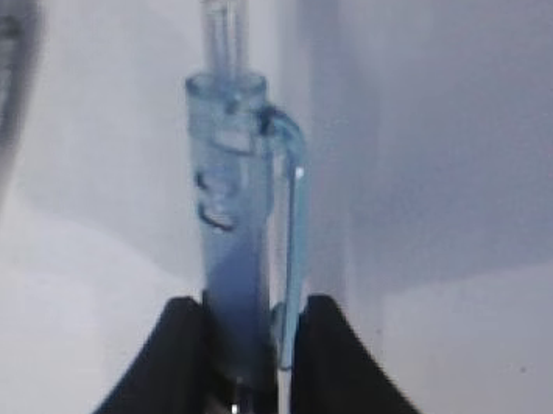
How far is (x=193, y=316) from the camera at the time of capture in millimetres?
110

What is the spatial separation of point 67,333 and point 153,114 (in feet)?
0.17

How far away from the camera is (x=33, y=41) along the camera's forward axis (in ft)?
0.41

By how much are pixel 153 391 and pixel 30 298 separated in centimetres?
6.9

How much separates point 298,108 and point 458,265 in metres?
0.04

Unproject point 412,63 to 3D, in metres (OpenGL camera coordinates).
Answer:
(0.021, 0.022, -0.118)

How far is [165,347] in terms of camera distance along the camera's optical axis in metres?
0.10

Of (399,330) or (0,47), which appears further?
(399,330)

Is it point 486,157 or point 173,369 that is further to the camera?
point 486,157

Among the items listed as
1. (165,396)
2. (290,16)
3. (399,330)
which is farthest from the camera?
(399,330)

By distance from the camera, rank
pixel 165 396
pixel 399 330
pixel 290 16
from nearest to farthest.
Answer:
pixel 165 396 < pixel 290 16 < pixel 399 330

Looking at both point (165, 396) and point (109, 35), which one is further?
point (109, 35)

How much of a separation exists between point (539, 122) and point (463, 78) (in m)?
0.01

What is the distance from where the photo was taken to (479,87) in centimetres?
11.8

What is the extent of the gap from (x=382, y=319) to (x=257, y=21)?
0.06m

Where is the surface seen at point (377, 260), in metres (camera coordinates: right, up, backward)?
(0.018, -0.009, -0.135)

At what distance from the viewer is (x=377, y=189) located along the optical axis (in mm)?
128

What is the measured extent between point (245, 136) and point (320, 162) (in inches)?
1.25

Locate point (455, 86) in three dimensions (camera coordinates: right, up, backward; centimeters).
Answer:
(2.8, 1.9, -11.8)

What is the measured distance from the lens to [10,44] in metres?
0.12

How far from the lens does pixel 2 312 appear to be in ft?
0.50

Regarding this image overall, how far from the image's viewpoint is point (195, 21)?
0.390ft

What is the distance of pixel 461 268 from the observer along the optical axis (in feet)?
0.44
